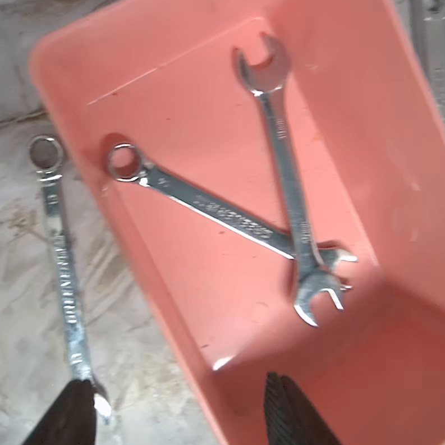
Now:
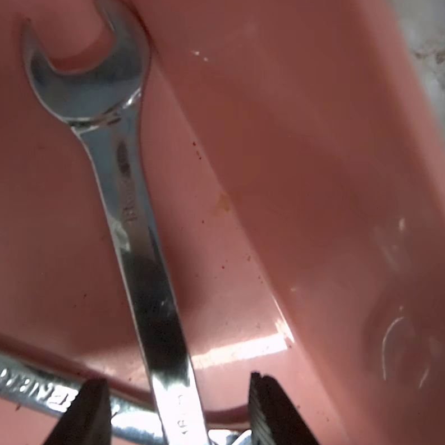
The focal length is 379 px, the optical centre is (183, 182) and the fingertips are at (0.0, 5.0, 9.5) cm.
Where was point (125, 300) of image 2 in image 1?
[273, 181]
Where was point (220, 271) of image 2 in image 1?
[316, 170]
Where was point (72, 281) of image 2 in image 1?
[249, 169]
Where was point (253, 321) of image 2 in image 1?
[333, 198]
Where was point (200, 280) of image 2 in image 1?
[307, 174]
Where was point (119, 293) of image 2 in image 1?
[271, 178]
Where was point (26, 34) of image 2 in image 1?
[236, 53]
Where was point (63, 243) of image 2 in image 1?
[246, 150]
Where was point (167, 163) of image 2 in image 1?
[293, 115]
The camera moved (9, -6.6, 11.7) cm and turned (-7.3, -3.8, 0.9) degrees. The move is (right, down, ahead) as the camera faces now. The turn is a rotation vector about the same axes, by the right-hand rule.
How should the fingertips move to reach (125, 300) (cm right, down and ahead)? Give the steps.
Same point in image 1: (273, 181)
Lens distortion: small
Corrected for the turn = (273, 181) rotated by (7.3, 3.8, -0.9) degrees = (301, 130)
Parallax in x = 301 - 125 = 176 px
Pixels from centre = 301 - 183 = 118 px
Depth = (focal length × move right - pixels from centre × move ahead) / parallax = (379 × 9 - 118 × 11.7) / 176 = (3411 - 1380.6) / 176 = 2030.4 / 176 = 11.5 cm
Right of the camera ≈ -1.8 cm
Down from the camera ≈ 3.3 cm
Offset = (right, down, depth) - fingertips = (-1.8, 3.3, 11.5) - (0.0, 5.0, 9.5) = (-1.8, -1.7, 2.0) cm
Between the fingers? no
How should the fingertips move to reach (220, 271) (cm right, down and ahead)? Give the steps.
Same point in image 1: (316, 170)
Lens distortion: small
Corrected for the turn = (316, 170) rotated by (7.3, 3.8, -0.9) degrees = (346, 118)
Parallax in y = 118 - 271 = -153 px
Pixels from centre = 118 - 182 = -64 px
Depth = (focal length × move down - pixels from centre × move ahead) / parallax = (379 × (-6.6) - (-64) × 11.7) / (-153) = (-2501.4 - (-748.8)) / (-153) = -1752.6 / (-153) = 11.5 cm
Right of the camera ≈ 1.1 cm
Down from the camera ≈ 2.5 cm
Offset = (right, down, depth) - fingertips = (1.1, 2.5, 11.5) - (0.0, 5.0, 9.5) = (1.1, -2.5, 2.0) cm
Between the fingers? no
